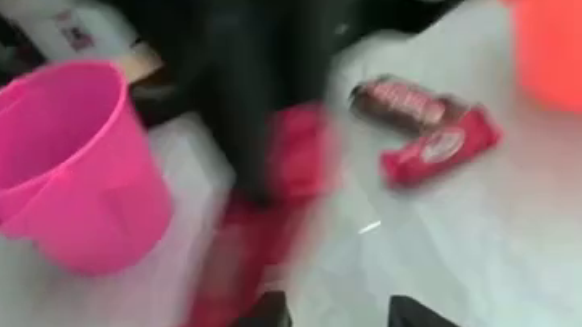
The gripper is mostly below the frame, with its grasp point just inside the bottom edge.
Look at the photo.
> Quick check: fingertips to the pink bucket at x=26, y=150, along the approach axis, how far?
13 inches.
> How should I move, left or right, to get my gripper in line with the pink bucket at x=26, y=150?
Left.
